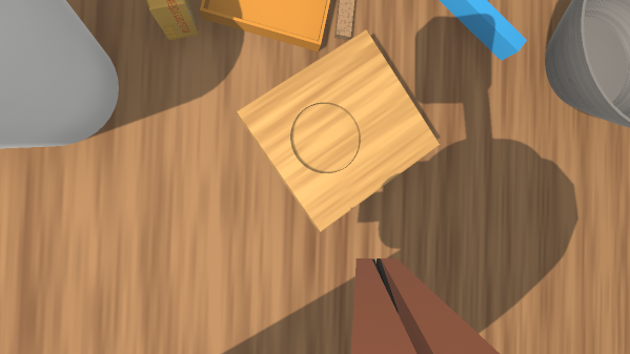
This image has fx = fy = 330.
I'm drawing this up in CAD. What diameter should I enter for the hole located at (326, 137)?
4 centimetres.
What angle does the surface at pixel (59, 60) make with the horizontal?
82 deg.
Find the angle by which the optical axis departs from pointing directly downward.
9 deg.
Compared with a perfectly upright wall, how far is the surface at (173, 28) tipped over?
0 deg.
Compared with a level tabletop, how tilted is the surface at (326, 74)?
0 deg.
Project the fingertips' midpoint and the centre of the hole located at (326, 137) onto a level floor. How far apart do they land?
6 centimetres.
